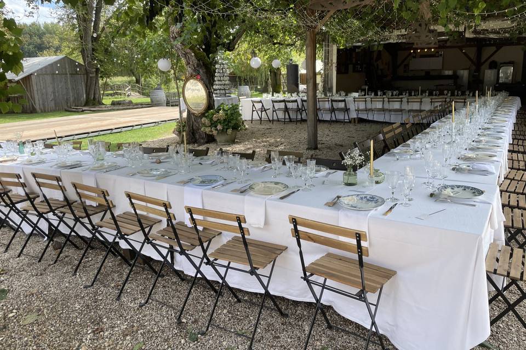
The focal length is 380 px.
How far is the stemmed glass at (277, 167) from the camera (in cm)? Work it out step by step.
Edges: (276, 157), (277, 177)
Real size ≈ 17.1 cm
Apparent size = √((277 - 276)² + (177 - 157)²) = 20 px
Distance = focal length × real size / apparent size = 380 × 17.1 / 20 = 324.9 cm
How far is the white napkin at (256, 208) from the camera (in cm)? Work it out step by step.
Edges: (255, 194), (254, 227)
Real size ≈ 23.8 cm
Apparent size = √((255 - 254)² + (227 - 194)²) = 33 px
Distance = focal length × real size / apparent size = 380 × 23.8 / 33 = 274.1 cm
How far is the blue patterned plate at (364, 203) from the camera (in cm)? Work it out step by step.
Edges: (338, 201), (385, 201)
Real size ≈ 31.2 cm
Apparent size = 385 - 338 = 47 px
Distance = focal length × real size / apparent size = 380 × 31.2 / 47 = 252.3 cm
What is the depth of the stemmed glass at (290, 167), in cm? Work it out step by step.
Edges: (290, 155), (289, 177)
Real size ≈ 18.3 cm
Apparent size = √((290 - 289)² + (177 - 155)²) = 22 px
Distance = focal length × real size / apparent size = 380 × 18.3 / 22 = 316.1 cm
